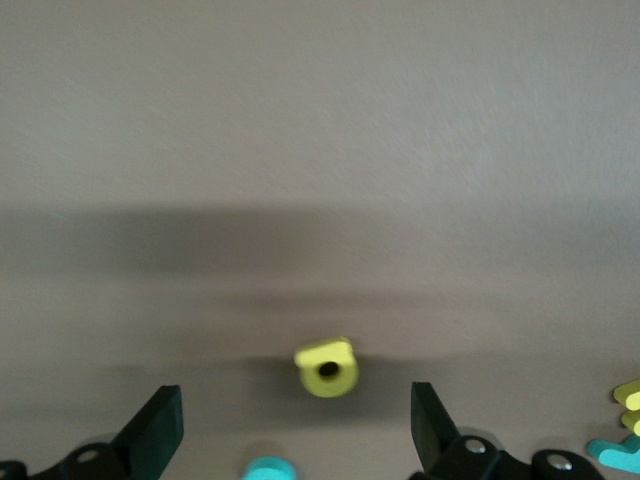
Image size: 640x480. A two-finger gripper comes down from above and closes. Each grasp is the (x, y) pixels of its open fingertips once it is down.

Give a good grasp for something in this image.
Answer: [[278, 373], [376, 358]]

